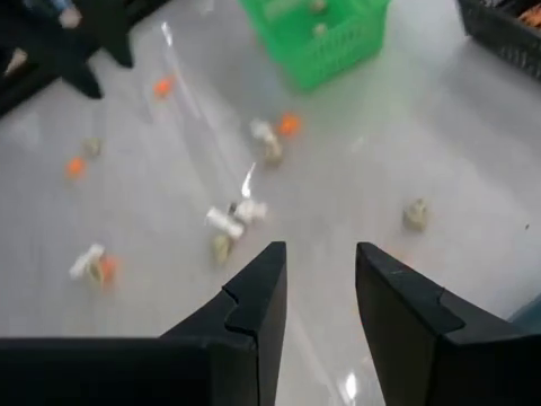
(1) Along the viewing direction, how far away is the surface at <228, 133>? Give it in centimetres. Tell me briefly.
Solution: From the lens, the surface at <228, 133> is about 37.2 centimetres away.
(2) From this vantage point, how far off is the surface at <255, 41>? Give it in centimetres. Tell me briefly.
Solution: Relative to the camera, the surface at <255, 41> sits at a depth of 42.2 centimetres.
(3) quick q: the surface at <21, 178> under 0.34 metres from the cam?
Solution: No
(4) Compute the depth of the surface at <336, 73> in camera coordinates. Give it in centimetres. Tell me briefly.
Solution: In camera coordinates, the surface at <336, 73> has a depth of 35.0 centimetres.
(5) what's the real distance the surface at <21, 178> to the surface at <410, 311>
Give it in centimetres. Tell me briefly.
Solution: The straight-line distance between the surface at <21, 178> and the surface at <410, 311> is 53.2 centimetres.
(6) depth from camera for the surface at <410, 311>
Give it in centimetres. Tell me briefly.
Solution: The camera is separated from the surface at <410, 311> by 6.8 centimetres.
